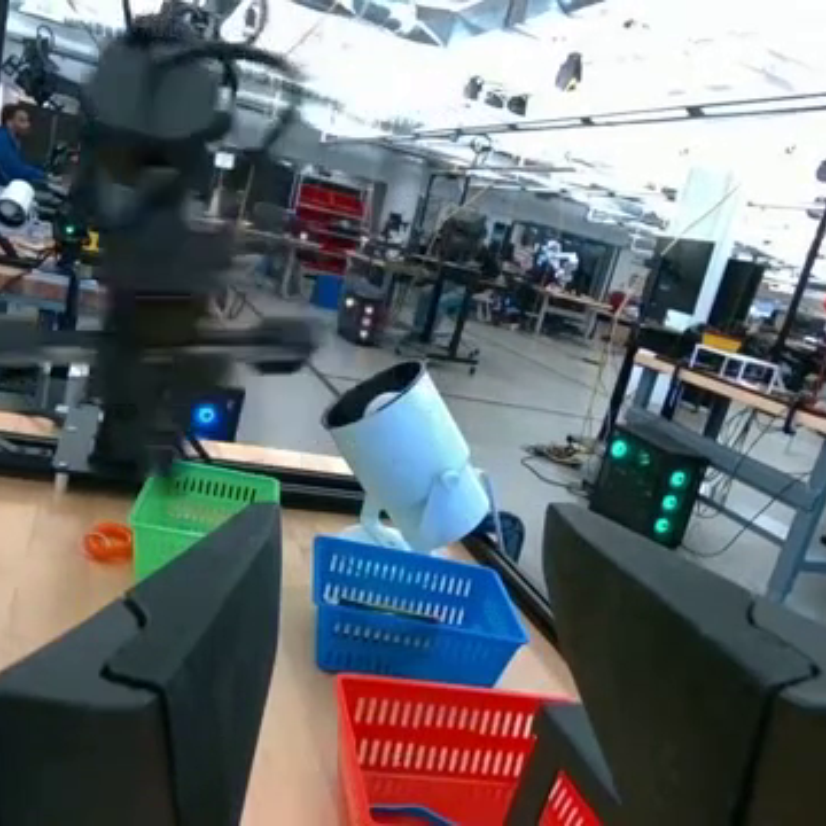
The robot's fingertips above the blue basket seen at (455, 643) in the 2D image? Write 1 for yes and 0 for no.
1.
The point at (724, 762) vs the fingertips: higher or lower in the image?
In the image, the point at (724, 762) appears lower than the fingertips.
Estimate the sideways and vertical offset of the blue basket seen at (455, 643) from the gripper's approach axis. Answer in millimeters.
It's 59 mm right and 275 mm down in the gripper's frame.
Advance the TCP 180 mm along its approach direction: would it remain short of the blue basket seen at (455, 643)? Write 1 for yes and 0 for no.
1
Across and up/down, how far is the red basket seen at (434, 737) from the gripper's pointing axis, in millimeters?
The in-plane displacement from the gripper axis to the red basket seen at (434, 737) amounts to 37 mm right and 278 mm down.
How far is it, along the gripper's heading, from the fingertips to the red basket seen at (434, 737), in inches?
Roughly 9.6 in.
